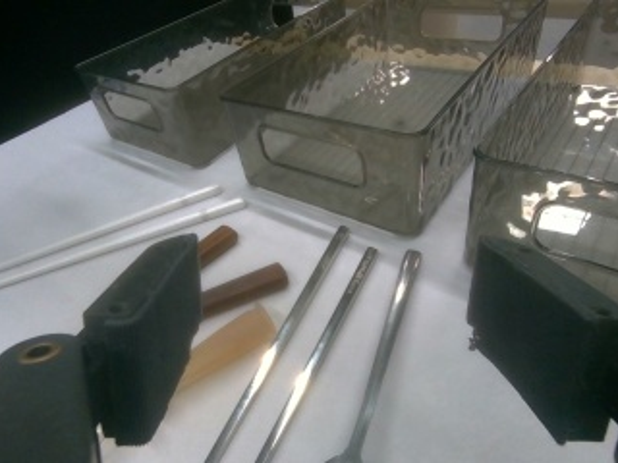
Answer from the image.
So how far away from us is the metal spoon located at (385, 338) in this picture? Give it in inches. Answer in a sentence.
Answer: The metal spoon located at (385, 338) appears at a camera distance of 8.5 inches.
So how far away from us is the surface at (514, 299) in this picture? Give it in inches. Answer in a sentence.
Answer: The surface at (514, 299) appears at a camera distance of 3.0 inches.
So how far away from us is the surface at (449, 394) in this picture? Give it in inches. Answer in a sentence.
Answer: The surface at (449, 394) appears at a camera distance of 7.7 inches.
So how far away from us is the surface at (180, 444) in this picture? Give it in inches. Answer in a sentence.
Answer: The surface at (180, 444) appears at a camera distance of 7.6 inches.
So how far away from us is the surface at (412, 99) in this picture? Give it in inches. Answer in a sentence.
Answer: The surface at (412, 99) appears at a camera distance of 16.2 inches.
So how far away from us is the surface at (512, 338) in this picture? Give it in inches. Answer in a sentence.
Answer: The surface at (512, 338) appears at a camera distance of 3.1 inches.
